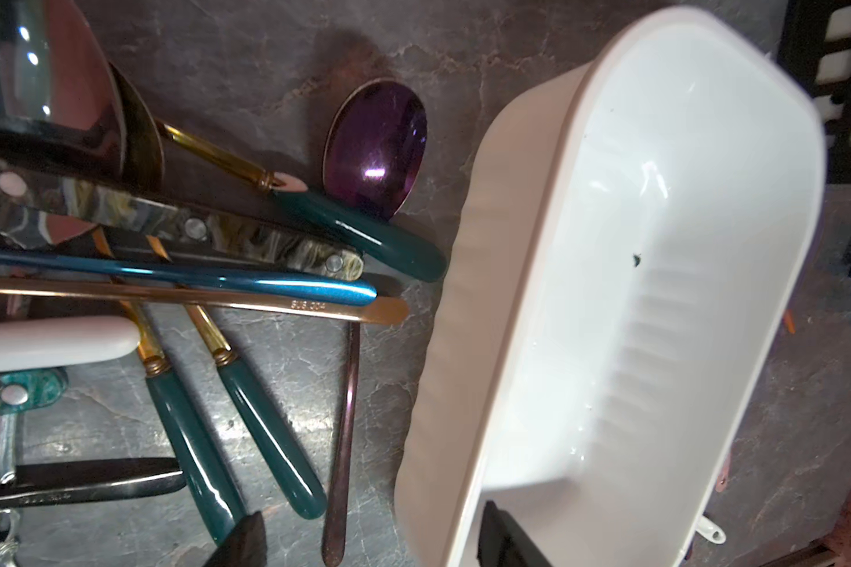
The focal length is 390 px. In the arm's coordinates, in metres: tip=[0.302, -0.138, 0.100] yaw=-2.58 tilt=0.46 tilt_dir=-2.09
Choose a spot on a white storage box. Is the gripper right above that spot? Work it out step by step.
White storage box: pixel (640, 213)
Going straight down, the gripper lands at: (297, 386)
Error right in the image ≈ 0.200 m
Error up in the image ≈ 0.066 m
Image right, in the arm's axes = (cos(yaw), sin(yaw)) = (cos(-2.58), sin(-2.58)) = (-0.846, -0.533)
Image up, in the arm's axes = (-sin(yaw), cos(yaw)) = (0.533, -0.846)
Move = error right * image right + error up * image up = 0.200 * (-0.846, -0.533) + 0.066 * (0.533, -0.846) = (-0.134, -0.162) m
Goal = tip + move = (0.302, -0.138) + (-0.134, -0.162) = (0.168, -0.300) m
Distance to move = sqrt((-0.134)^2 + (-0.162)^2) = 0.210 m
Lined up (within 0.02 m)? 0.210 >= 0.02, so no
